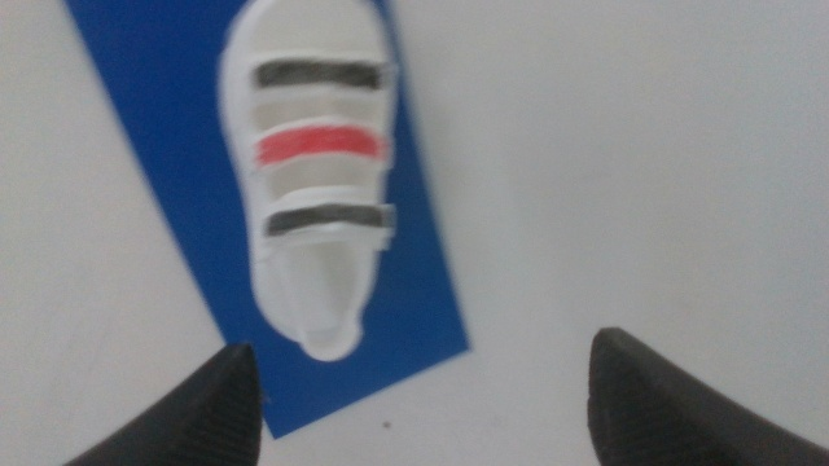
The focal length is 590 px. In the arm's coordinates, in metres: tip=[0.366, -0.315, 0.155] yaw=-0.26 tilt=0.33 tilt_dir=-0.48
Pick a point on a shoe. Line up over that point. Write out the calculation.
Shoe: pixel (317, 163)
Spot straight below the gripper: (335, 215)
Offset right in the image ≈ -0.003 m
Offset up in the image ≈ 0.018 m
Image right, in the arm's axes = (cos(yaw), sin(yaw)) = (cos(-0.26), sin(-0.26)) = (0.966, -0.257)
Image up, in the arm's axes = (-sin(yaw), cos(yaw)) = (0.257, 0.966)
Move = offset right * image right + offset up * image up = -0.003 * (0.966, -0.257) + 0.018 * (0.257, 0.966) = (0.002, 0.018) m
Goal = tip + move = (0.366, -0.315) + (0.002, 0.018) = (0.368, -0.297) m
Length of the move = sqrt(0.002^2 + 0.018^2) = 0.018 m
Lined up to begin with (within 0.02 m)? 0.018 < 0.02, so yes
